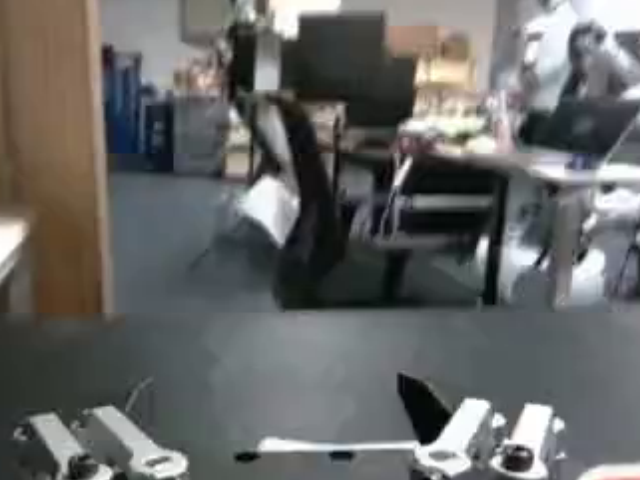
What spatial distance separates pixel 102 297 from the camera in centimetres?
109.7

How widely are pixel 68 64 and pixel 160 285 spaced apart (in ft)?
7.82

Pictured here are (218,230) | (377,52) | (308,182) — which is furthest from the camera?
(218,230)

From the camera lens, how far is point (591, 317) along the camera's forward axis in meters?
0.71

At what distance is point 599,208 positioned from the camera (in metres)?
2.34

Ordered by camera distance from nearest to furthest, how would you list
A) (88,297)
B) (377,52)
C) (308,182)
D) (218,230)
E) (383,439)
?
(383,439)
(88,297)
(308,182)
(377,52)
(218,230)

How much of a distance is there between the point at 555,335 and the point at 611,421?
0.16 m

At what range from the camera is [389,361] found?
586 mm

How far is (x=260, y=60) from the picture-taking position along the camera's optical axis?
3.29 metres

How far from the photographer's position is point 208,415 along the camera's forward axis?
48.1 centimetres

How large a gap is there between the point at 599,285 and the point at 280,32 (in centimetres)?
196.5

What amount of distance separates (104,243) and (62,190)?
14.8cm

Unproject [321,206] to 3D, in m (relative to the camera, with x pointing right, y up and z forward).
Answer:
(-0.001, 0.090, 1.761)

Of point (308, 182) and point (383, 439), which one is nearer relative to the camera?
point (383, 439)

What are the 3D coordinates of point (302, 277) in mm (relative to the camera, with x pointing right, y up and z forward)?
(-56, -105, 1850)

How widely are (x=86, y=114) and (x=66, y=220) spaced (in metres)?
0.22

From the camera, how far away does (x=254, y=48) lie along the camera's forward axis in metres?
3.28

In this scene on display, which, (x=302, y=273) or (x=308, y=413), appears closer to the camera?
(x=308, y=413)

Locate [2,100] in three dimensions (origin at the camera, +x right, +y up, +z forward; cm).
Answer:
(-66.8, 29.4, 131.5)

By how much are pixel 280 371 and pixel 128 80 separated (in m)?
6.58

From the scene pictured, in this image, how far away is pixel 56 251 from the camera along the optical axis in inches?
46.02

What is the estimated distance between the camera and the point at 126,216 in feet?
15.29

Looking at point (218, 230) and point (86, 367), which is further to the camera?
point (218, 230)
